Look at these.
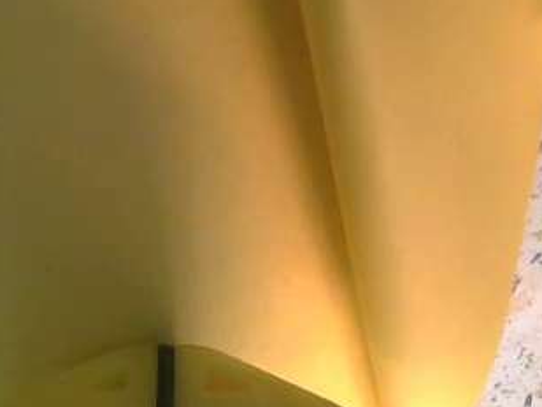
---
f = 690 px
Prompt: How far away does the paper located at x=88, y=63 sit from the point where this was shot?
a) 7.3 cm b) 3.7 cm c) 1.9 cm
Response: a

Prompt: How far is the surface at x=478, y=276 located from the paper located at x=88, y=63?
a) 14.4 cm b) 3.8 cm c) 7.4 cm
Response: c

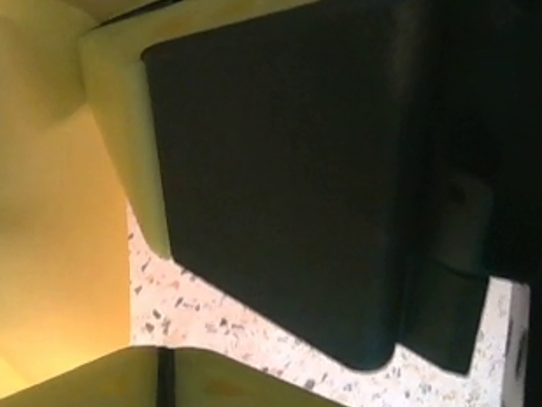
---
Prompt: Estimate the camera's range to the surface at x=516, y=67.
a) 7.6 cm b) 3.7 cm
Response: a

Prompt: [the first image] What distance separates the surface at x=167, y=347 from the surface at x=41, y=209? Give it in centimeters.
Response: 2.5 cm

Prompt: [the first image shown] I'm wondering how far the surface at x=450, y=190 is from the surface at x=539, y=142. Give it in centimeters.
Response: 1.9 cm

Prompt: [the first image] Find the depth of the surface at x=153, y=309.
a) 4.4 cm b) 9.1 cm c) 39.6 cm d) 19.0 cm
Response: b

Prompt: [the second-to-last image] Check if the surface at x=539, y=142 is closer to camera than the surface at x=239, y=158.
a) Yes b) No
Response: b

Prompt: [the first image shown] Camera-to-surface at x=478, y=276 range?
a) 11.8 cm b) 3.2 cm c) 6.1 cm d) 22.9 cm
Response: a

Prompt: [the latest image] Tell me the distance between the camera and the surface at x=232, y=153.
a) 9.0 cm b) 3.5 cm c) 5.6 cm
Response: a

